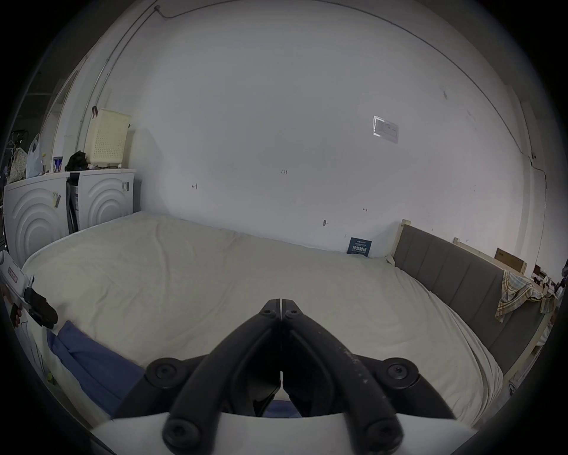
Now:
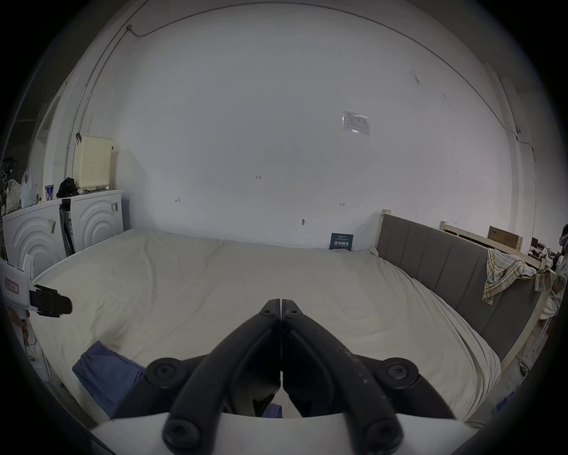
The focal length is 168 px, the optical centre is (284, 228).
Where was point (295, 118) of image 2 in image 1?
[328, 117]
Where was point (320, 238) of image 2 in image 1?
[339, 242]
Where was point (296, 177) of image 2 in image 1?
[323, 177]
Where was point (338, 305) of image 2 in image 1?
[365, 313]
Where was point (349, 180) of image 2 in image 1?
[374, 186]
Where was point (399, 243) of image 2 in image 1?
[418, 255]
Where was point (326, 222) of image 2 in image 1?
[346, 226]
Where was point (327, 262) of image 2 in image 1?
[347, 267]
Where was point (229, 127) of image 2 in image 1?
[258, 116]
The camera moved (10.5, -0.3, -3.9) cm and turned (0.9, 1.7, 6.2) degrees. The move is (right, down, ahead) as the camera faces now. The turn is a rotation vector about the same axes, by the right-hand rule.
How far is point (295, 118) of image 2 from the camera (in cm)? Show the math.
In image 1: (328, 117)
Lens distortion: too large to triangulate
Depth: about 102.1 cm
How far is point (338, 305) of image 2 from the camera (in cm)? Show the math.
In image 1: (365, 313)
Lens distortion: too large to triangulate
Depth: about 54.1 cm
